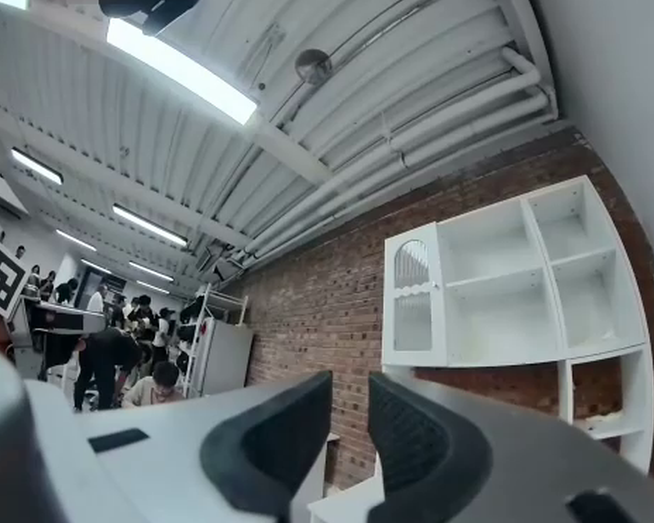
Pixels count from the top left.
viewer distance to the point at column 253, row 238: 3.53 meters
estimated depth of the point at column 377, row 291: 1.50 meters
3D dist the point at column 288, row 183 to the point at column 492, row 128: 1.98 meters
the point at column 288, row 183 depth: 2.32 meters
